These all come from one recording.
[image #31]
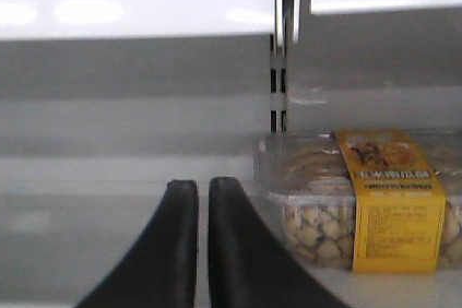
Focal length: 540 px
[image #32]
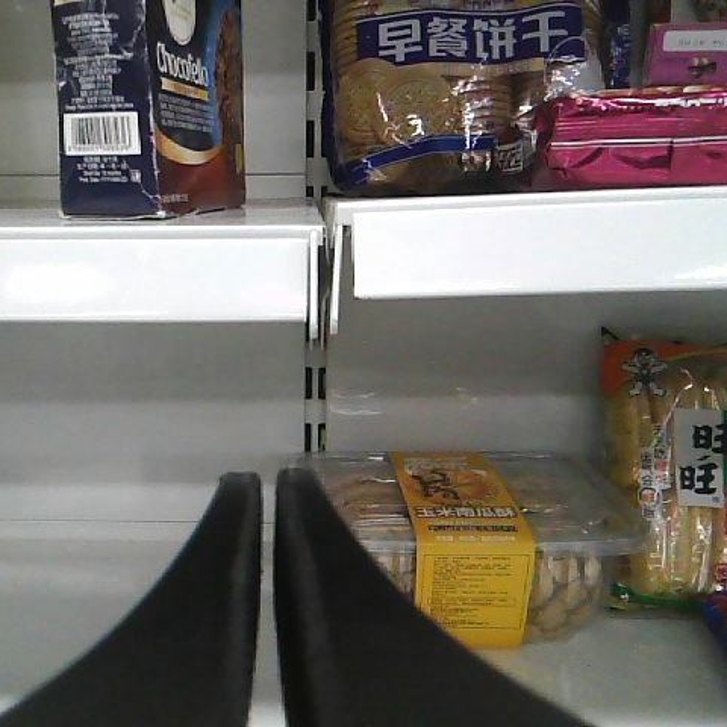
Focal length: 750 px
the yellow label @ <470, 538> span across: 2.9 inches
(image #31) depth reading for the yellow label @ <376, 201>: 17.9 inches
